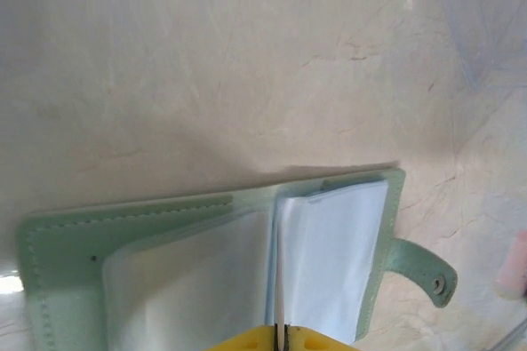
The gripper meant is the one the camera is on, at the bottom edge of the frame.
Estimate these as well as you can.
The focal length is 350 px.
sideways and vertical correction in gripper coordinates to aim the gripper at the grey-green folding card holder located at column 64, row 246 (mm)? left: 57, up: 25
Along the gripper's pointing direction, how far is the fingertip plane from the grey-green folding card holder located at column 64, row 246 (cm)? 1.0
